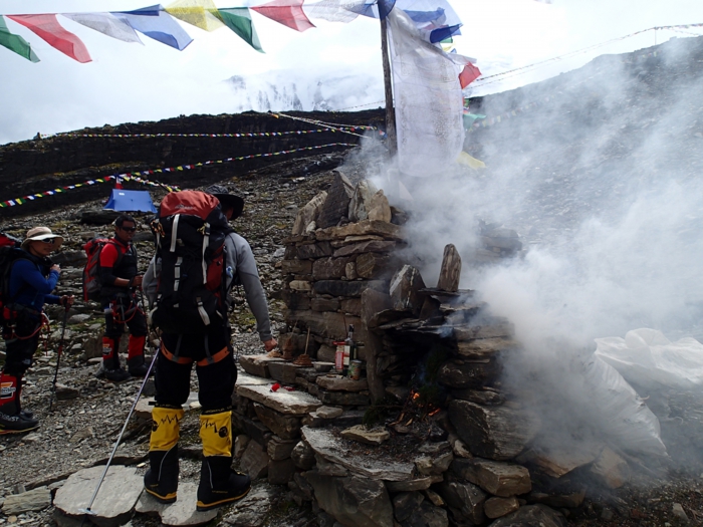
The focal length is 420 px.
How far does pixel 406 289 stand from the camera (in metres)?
3.47

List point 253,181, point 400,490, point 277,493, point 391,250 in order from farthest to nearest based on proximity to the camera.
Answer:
point 253,181 > point 391,250 > point 277,493 > point 400,490

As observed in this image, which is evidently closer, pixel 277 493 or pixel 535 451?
pixel 535 451

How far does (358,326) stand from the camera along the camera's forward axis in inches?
151

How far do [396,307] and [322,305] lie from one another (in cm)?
105

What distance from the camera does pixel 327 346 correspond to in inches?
165

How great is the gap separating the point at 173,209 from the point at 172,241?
0.25 m

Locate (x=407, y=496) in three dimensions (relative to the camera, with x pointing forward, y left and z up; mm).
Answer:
(2471, -330, -1378)

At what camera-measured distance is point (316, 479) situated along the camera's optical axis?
278 cm

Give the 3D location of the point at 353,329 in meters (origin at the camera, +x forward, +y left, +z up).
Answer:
(3.84, -0.01, -0.61)

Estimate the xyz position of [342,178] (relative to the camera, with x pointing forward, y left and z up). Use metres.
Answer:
(4.64, 0.09, 0.95)

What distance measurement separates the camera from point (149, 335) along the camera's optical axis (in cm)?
697

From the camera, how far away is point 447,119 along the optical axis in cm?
515

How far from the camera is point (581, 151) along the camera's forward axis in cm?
1140

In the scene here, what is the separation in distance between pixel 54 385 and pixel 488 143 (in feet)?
38.6

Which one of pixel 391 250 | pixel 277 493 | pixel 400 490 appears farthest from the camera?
pixel 391 250

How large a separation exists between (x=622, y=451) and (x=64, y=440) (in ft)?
17.0

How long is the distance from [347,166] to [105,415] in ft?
48.6

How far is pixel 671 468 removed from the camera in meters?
2.62

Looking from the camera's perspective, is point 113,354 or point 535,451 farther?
point 113,354

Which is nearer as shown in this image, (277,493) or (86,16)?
(277,493)

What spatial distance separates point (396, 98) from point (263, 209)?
11189 millimetres

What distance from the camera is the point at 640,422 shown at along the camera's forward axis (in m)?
2.68
